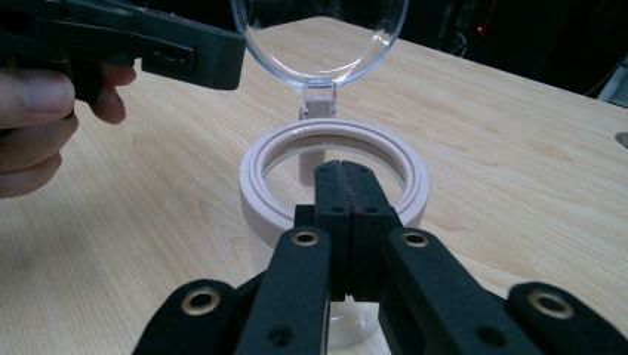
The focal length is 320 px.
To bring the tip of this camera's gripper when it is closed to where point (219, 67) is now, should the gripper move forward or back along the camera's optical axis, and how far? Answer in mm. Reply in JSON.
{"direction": "forward", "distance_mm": 18}

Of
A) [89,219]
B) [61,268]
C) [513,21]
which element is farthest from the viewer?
[513,21]

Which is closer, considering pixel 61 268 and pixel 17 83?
pixel 17 83

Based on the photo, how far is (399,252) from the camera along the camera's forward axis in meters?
0.068

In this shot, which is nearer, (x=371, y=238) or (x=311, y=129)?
(x=371, y=238)

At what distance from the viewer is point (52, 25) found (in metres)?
0.107

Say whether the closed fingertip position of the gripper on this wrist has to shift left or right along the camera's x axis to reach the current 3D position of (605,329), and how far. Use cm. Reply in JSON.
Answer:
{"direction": "right", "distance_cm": 3.7}

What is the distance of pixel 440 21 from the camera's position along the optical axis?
4.664ft

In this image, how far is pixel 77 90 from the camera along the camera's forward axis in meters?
0.153

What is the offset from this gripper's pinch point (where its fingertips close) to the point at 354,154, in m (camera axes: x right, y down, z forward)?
(0.012, -0.018, 0.051)

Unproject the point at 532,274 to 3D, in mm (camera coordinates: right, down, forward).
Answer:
(140, 62, 205)

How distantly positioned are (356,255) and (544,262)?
19.8 cm

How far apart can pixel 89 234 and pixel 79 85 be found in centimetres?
11.5

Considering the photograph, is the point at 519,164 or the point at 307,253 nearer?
the point at 307,253

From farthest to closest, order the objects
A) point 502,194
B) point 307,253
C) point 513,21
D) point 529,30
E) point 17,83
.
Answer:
point 513,21, point 529,30, point 502,194, point 17,83, point 307,253

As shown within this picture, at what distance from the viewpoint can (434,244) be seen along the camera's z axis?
7.1 centimetres

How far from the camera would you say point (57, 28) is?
0.356ft

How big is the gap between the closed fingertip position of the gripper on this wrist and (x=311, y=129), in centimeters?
5.6

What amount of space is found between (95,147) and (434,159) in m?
0.313

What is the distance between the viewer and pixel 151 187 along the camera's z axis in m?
0.257

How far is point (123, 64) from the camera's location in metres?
0.127

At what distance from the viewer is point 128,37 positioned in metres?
0.121

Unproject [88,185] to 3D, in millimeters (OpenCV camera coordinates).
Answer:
(-180, 7, 256)

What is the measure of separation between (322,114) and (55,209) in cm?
21.3

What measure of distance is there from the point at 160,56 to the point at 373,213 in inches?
4.11

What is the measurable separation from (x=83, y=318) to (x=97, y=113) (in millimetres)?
113

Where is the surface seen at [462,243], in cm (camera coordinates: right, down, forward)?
(10.4, 4.6, 22.3)
